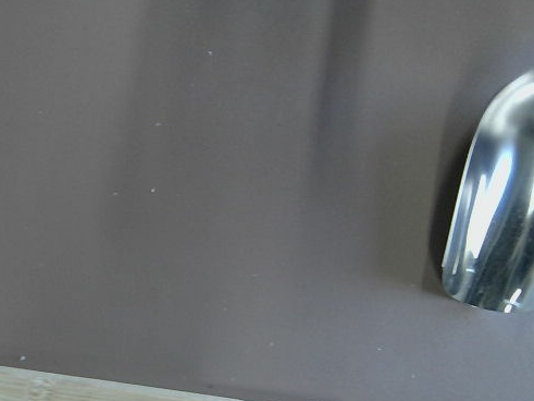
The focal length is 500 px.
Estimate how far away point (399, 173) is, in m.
0.320
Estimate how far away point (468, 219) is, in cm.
29.5
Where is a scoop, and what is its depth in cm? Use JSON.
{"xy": [496, 265], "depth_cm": 30.0}
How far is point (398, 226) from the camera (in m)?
0.319
